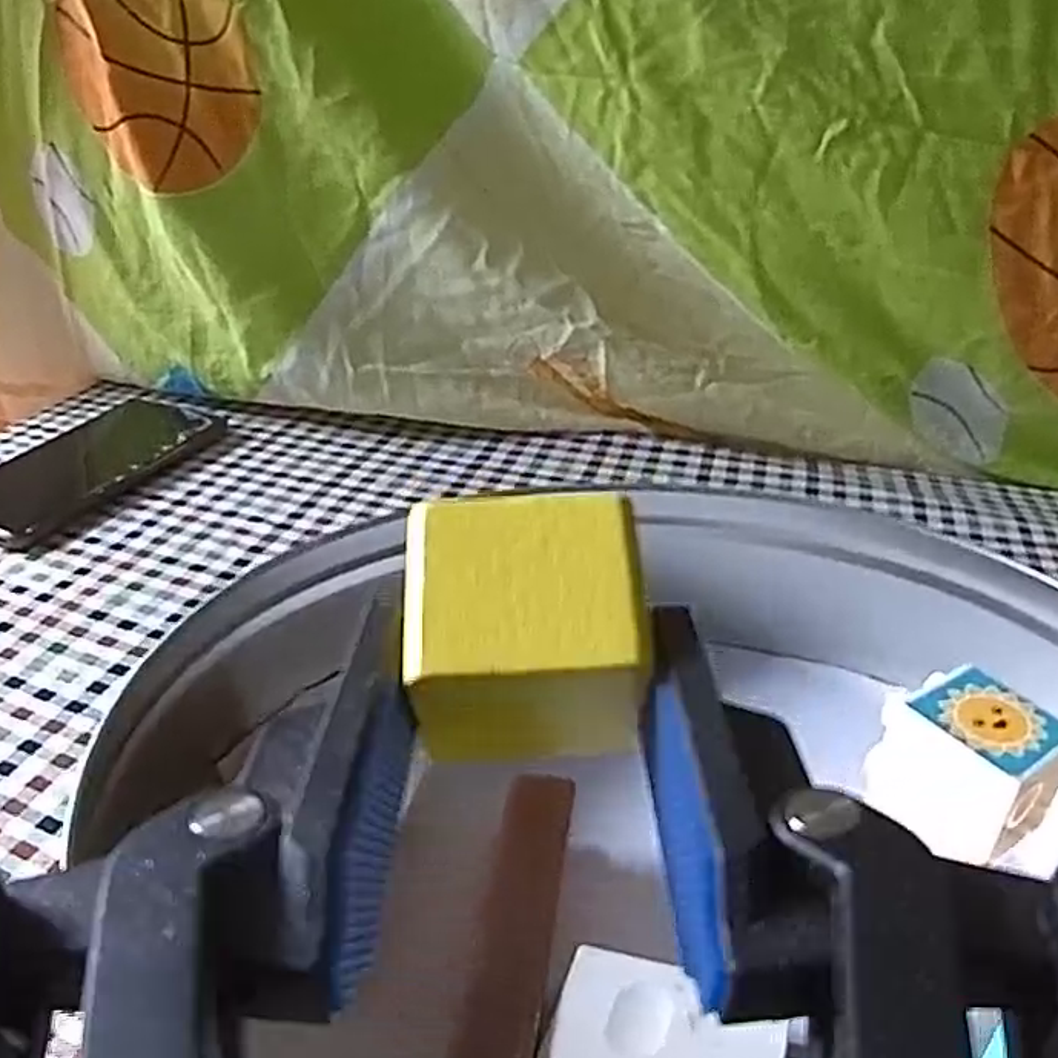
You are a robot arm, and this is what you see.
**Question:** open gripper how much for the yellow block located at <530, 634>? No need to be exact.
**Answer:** Around 1 inch, I'd say.

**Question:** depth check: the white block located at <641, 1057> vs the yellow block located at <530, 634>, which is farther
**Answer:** The more distant is the white block.

